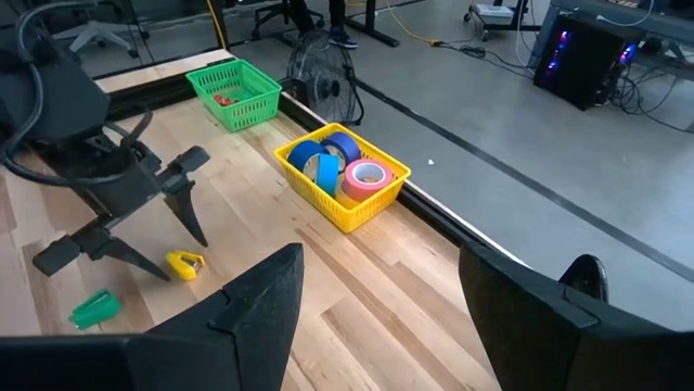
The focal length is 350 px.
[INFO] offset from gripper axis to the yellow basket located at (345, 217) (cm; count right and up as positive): (-2.1, -11.3)
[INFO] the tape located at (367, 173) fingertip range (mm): 348
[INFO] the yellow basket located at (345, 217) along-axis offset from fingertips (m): 0.280
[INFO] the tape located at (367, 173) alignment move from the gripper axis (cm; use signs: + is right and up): (0.6, -7.7)
